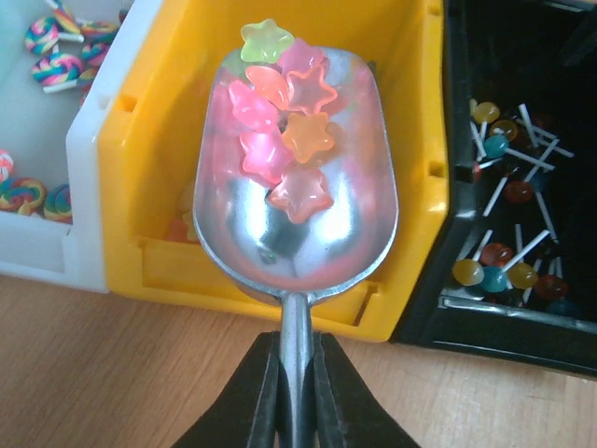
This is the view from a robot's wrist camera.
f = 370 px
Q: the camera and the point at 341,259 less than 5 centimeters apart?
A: No
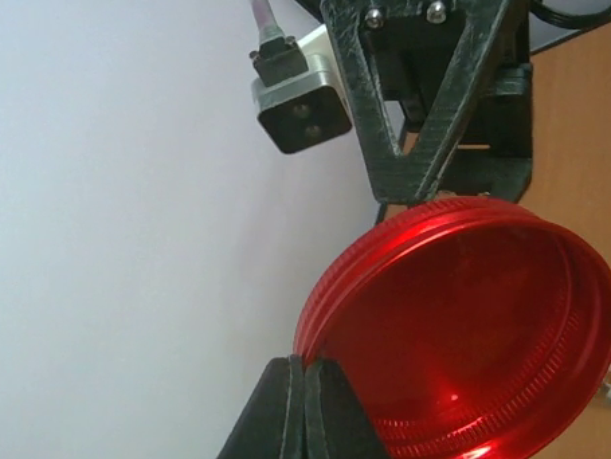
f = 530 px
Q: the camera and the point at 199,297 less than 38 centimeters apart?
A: No
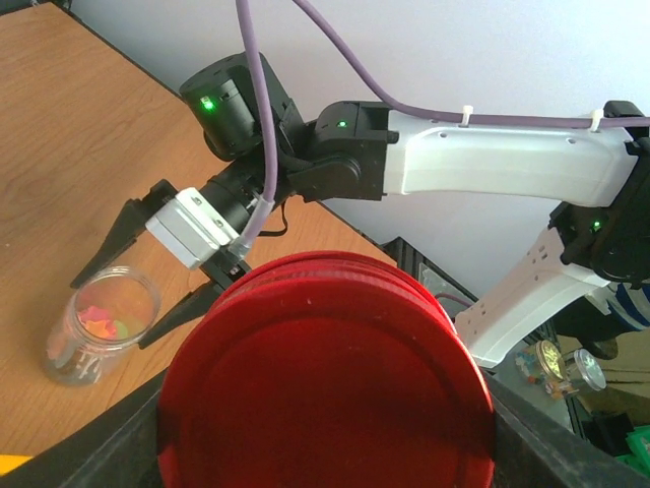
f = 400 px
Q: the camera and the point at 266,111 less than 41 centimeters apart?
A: Yes
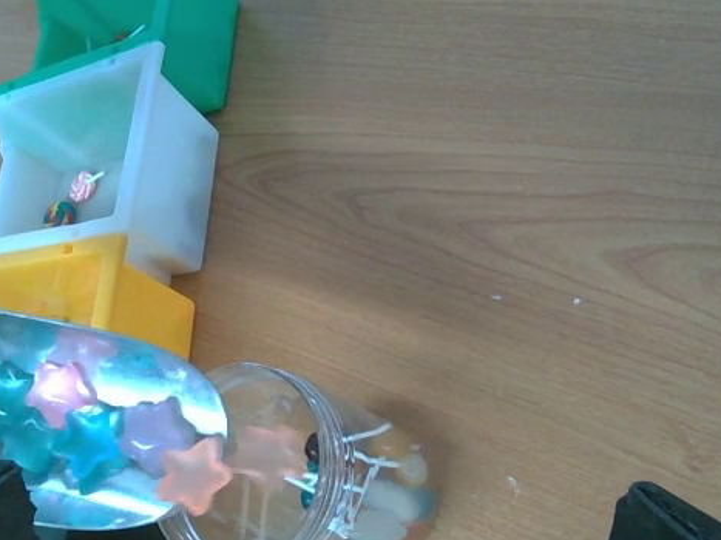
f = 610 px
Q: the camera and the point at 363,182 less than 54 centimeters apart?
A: Yes
